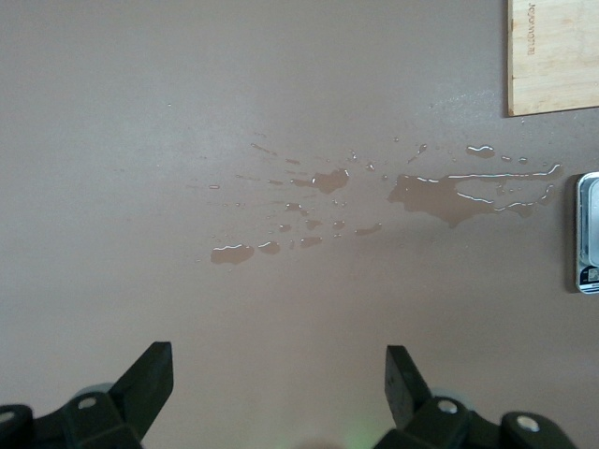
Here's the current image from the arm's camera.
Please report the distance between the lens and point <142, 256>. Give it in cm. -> 61
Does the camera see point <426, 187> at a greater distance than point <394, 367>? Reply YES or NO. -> YES
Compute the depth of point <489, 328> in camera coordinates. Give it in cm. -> 64
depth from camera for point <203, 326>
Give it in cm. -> 64
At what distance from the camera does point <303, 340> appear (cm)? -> 64
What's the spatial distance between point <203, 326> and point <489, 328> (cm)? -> 51
